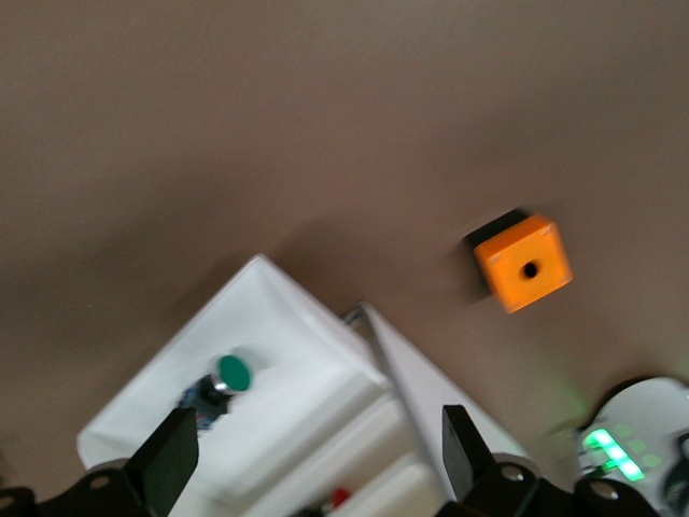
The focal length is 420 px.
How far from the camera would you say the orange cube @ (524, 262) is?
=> 427 mm, roughly.
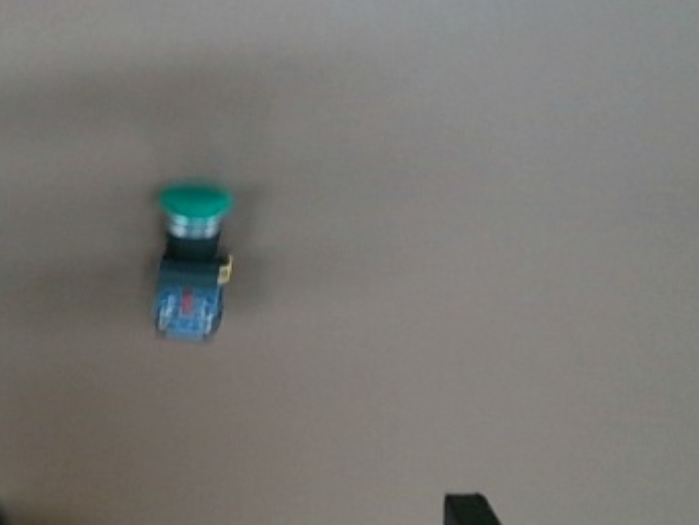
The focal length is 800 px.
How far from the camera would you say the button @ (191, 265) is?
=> 423 mm, roughly.
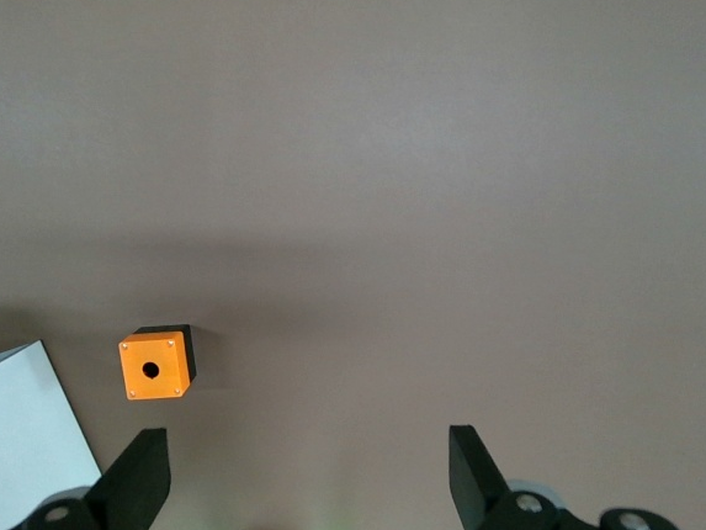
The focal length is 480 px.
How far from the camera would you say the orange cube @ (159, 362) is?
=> 595 mm, roughly.
